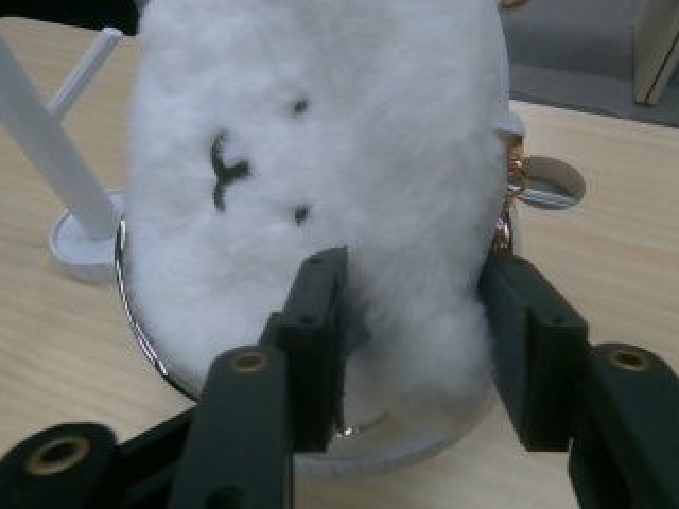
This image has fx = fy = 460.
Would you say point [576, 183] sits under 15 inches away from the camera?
Yes
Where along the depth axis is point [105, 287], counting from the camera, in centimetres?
25.4 centimetres
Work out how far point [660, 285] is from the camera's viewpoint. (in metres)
0.223 metres
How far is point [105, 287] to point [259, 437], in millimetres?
231 millimetres
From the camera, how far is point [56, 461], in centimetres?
5.6 centimetres
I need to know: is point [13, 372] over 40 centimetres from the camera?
No
